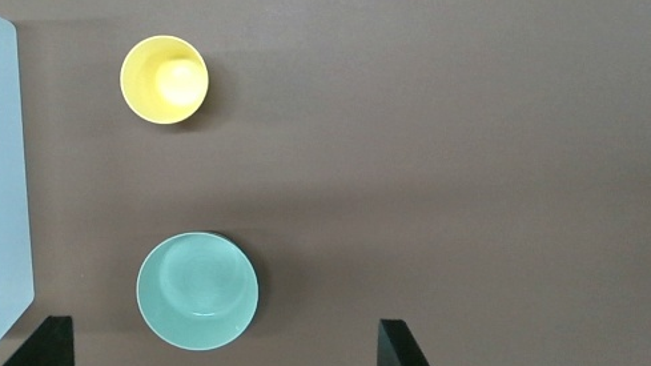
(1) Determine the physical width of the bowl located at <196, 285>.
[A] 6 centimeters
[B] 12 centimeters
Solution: [B]
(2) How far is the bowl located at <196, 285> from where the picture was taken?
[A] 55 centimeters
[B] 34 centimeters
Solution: [A]
